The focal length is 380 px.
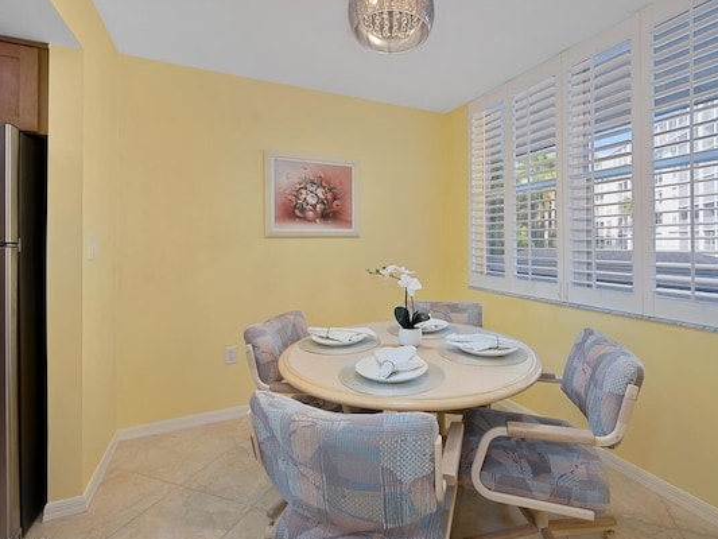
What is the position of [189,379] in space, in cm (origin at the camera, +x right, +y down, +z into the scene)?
(-120, 78, 281)

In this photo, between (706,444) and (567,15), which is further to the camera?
(567,15)

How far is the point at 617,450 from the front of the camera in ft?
6.80

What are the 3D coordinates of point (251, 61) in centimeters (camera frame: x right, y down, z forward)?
(-72, -141, 267)

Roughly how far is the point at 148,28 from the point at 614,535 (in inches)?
139

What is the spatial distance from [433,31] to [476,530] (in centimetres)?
262

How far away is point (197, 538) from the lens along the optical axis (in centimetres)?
171

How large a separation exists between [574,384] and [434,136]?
2.68 meters

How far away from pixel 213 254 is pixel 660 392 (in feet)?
9.49

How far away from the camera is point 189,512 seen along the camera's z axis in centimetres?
189

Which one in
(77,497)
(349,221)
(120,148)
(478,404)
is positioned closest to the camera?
(478,404)

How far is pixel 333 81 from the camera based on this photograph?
9.70 ft

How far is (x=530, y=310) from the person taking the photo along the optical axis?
2.70m

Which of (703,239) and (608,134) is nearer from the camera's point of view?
(703,239)

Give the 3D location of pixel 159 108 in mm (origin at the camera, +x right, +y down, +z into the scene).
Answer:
(-1337, -1088, 2713)

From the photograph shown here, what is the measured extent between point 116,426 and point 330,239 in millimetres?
1943

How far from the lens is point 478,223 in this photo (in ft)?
10.7

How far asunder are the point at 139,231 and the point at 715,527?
11.7ft

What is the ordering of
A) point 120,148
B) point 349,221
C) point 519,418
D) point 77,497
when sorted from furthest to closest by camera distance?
point 349,221, point 120,148, point 77,497, point 519,418

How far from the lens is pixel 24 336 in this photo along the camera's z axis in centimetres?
182

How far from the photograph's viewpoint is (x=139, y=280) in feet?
8.80

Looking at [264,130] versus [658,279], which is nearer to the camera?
[658,279]

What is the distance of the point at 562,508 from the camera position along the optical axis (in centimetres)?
120
